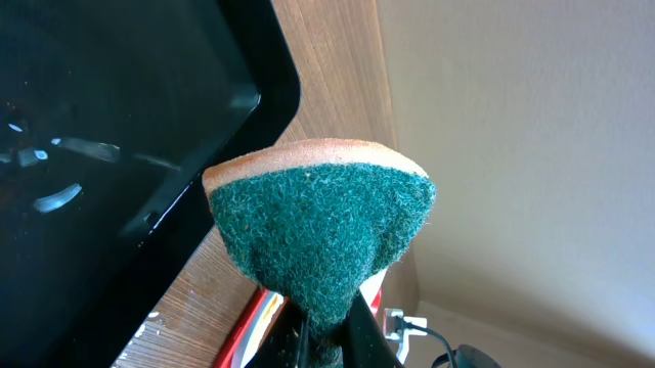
the surface at [169, 323] or the surface at [543, 282] in front: The surface at [169, 323]
distance camera to the surface at [404, 58]: 0.503 m
Distance (the surface at [169, 323], the surface at [543, 282]): 0.842 m
estimated depth of the surface at [58, 263]: 0.176 m
the surface at [108, 102]/the surface at [576, 324] closer to camera: The surface at [108, 102]
